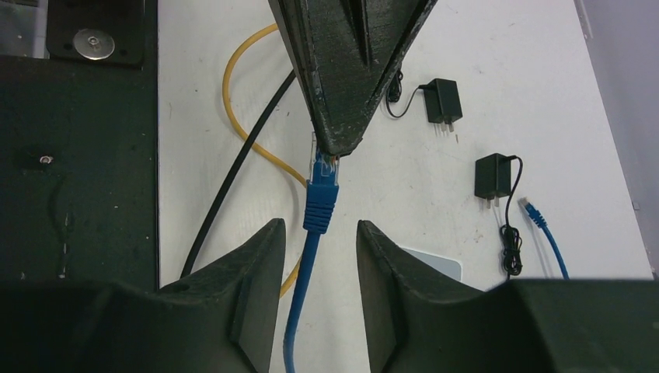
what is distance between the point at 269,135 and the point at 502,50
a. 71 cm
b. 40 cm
b
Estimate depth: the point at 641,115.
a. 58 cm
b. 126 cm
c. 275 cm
a
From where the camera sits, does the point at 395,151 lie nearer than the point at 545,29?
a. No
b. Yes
b
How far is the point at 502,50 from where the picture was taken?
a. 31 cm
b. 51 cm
b
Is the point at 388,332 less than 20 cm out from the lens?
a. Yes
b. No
a
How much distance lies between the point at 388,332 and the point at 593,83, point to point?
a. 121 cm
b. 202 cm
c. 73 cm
c
